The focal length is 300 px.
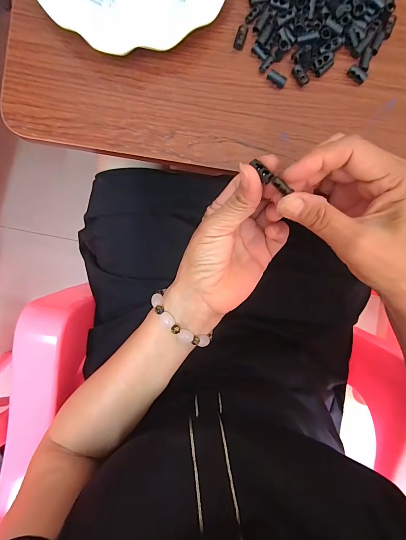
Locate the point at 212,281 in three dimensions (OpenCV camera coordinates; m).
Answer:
(0.008, 0.009, 0.234)

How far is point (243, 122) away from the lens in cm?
28.5

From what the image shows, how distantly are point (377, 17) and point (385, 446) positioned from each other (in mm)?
470

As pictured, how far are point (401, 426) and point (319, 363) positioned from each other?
0.112 meters

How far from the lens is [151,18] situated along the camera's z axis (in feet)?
0.866

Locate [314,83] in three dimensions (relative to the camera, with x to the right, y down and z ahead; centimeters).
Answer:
(10.7, -17.8, 28.5)

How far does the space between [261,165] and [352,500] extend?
0.732ft

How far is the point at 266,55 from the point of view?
0.904 ft

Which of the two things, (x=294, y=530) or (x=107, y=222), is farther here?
(x=107, y=222)

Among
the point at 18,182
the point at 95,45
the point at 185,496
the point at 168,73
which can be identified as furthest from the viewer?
the point at 18,182

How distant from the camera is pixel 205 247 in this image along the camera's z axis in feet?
0.745

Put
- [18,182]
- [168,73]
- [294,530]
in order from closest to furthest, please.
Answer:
[294,530], [168,73], [18,182]

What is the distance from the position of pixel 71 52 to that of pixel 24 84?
52 mm

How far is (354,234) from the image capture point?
7.68 inches

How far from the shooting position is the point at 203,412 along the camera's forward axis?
29.2 cm

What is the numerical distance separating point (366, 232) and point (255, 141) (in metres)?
0.148

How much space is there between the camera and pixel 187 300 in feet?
0.808

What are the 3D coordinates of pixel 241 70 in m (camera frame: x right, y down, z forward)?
(0.037, -0.189, 0.283)

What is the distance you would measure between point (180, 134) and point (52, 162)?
580mm

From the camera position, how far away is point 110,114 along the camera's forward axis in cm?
27.7

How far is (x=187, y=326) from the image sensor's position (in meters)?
0.254

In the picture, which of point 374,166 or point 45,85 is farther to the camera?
point 45,85

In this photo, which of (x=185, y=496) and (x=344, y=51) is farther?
(x=344, y=51)
